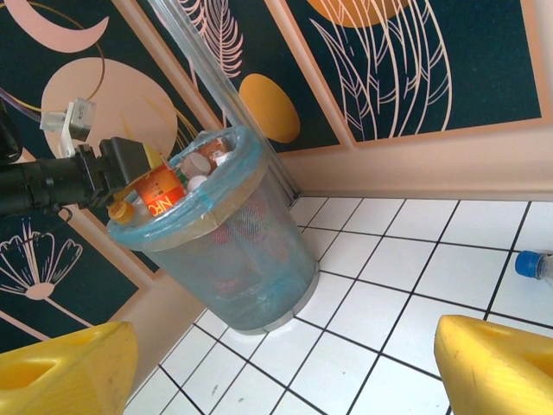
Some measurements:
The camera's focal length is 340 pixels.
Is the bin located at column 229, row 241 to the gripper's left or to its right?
left
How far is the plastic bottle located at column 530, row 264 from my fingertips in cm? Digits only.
41.2
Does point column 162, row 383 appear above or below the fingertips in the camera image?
below
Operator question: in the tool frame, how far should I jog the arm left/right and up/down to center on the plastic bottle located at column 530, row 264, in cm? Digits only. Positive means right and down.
[28.8, 15.4]
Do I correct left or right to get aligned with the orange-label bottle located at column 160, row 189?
left
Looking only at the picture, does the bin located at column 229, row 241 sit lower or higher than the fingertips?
higher
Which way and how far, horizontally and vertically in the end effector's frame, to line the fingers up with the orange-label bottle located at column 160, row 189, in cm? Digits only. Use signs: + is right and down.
[-15.9, 10.6]
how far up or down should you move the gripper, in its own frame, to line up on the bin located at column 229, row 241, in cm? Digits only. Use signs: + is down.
17.9
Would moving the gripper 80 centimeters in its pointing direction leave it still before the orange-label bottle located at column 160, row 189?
no
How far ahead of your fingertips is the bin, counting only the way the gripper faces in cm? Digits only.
34.0
